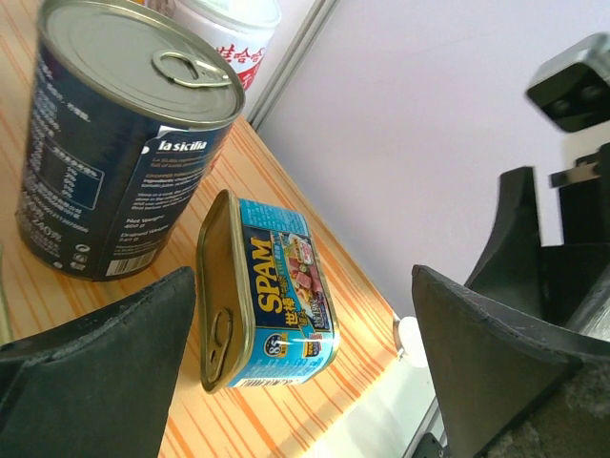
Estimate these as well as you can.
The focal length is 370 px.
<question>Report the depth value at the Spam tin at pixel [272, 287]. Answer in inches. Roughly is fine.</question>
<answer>7 in</answer>
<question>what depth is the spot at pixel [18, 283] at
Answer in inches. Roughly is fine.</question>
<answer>7 in</answer>
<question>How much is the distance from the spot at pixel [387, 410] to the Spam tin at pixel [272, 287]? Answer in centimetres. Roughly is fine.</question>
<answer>56 cm</answer>
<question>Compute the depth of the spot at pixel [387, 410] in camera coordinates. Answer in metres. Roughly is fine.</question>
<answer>0.63 m</answer>
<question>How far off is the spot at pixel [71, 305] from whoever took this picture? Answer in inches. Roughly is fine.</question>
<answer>7 in</answer>
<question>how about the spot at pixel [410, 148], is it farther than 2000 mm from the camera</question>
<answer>nope</answer>
